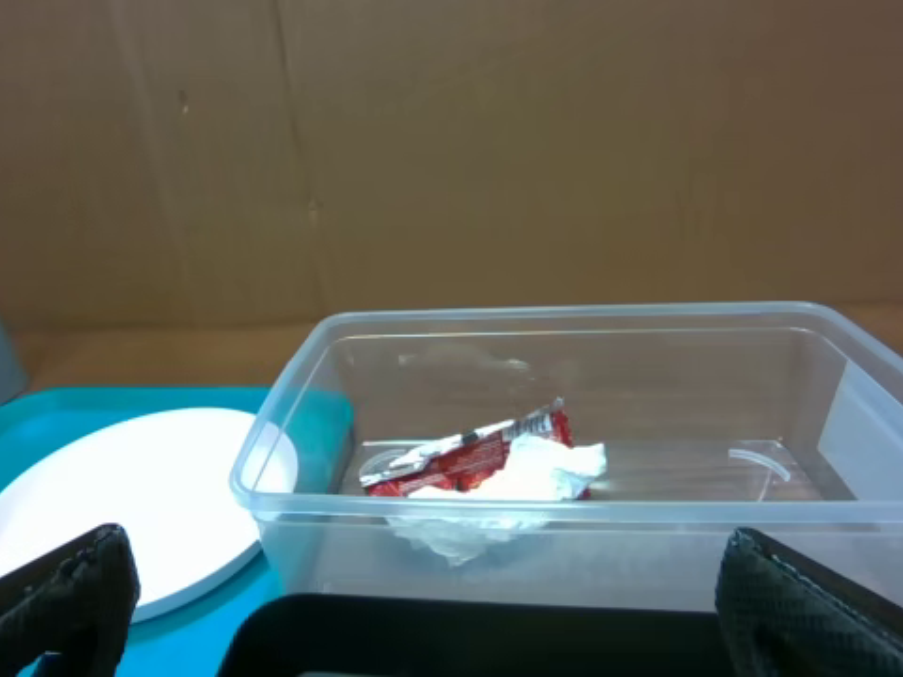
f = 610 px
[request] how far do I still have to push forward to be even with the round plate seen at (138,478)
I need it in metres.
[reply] 0.260 m
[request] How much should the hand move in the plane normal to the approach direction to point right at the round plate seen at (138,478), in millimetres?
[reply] 195 mm to the left; 187 mm down
